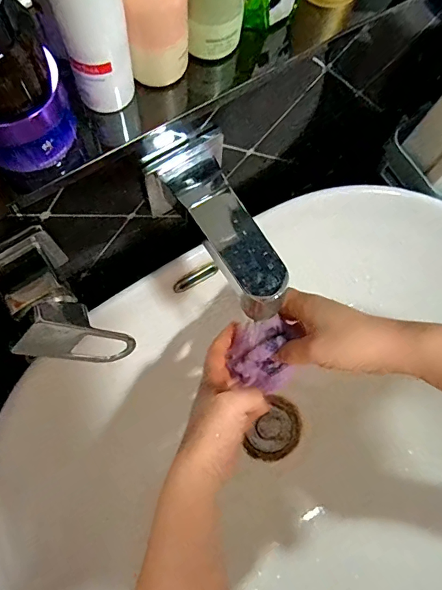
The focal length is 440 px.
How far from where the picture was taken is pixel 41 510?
39.2 centimetres

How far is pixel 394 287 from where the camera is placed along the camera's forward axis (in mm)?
546

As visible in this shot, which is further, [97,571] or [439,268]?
[439,268]

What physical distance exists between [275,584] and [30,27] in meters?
0.51

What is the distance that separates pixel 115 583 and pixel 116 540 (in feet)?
0.13

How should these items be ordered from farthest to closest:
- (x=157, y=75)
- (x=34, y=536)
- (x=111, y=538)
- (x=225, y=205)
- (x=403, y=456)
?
1. (x=403, y=456)
2. (x=111, y=538)
3. (x=34, y=536)
4. (x=225, y=205)
5. (x=157, y=75)

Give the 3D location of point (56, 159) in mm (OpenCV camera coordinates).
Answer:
(-94, -76, 246)

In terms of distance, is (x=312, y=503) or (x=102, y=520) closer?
(x=102, y=520)

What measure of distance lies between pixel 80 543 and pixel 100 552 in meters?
0.03

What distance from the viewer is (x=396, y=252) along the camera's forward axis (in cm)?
53.3

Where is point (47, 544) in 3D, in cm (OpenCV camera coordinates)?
(-16.2, 23.5, 38.4)

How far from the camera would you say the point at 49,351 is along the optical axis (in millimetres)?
298

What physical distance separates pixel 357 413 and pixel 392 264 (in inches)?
7.19

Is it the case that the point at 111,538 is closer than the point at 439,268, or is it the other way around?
the point at 111,538

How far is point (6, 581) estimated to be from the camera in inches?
13.84

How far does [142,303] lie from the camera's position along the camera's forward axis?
1.547 feet

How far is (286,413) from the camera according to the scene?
21.45 inches

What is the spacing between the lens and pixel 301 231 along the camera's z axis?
55.3 centimetres

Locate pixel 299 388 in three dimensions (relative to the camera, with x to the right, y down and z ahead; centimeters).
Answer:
(9.9, 12.0, 55.3)

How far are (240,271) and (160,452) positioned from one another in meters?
0.30

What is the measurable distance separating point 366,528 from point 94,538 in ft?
0.93

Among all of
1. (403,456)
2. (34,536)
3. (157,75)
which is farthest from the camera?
(403,456)

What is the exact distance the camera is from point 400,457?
0.50 m
